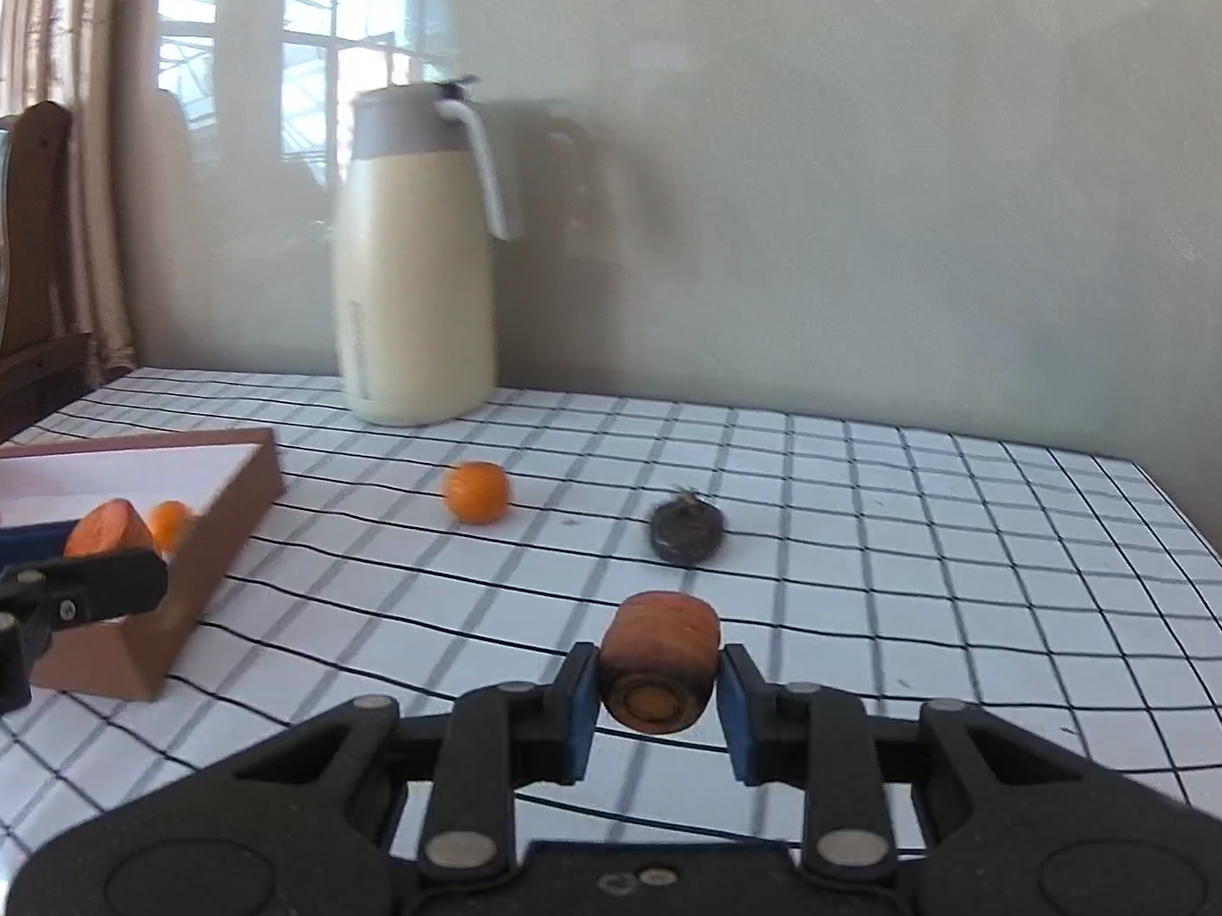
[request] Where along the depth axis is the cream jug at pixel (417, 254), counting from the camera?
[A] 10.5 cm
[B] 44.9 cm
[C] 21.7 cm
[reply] [B] 44.9 cm
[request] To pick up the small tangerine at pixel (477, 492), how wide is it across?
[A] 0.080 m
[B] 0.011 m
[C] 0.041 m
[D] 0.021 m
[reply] [C] 0.041 m
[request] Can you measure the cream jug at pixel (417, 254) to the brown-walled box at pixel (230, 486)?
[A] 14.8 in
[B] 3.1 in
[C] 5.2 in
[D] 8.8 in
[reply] [D] 8.8 in
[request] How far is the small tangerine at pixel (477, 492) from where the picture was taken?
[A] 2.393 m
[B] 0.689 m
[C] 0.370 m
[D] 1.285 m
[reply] [C] 0.370 m
